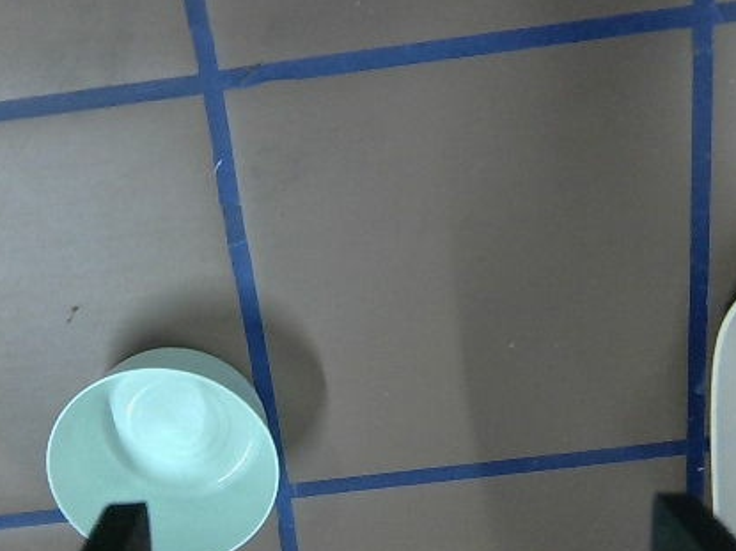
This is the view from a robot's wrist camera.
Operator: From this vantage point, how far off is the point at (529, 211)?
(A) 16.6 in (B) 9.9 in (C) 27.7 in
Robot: (A) 16.6 in
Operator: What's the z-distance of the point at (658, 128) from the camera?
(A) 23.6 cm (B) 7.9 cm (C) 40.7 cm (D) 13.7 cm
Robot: (C) 40.7 cm
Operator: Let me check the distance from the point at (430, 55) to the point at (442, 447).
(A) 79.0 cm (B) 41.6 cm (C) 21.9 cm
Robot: (C) 21.9 cm
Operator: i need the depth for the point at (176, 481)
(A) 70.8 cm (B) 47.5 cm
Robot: (B) 47.5 cm
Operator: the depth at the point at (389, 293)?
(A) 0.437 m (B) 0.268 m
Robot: (A) 0.437 m
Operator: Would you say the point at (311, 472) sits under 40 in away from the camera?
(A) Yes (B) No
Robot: (A) Yes
